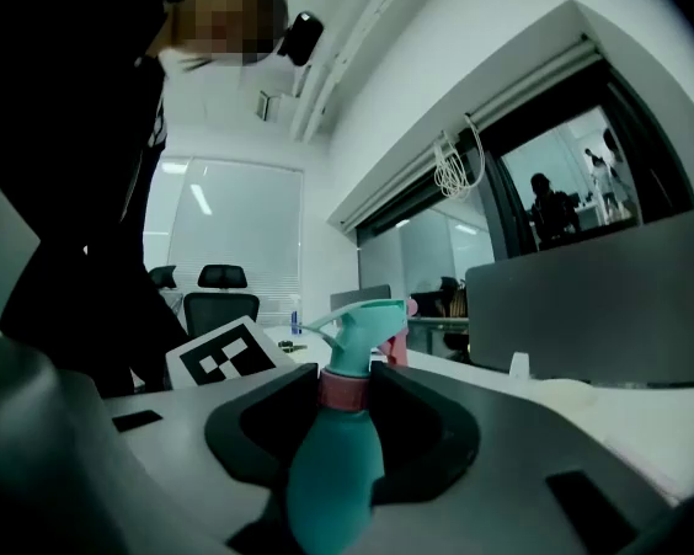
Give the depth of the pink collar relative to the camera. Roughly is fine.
about 3 inches
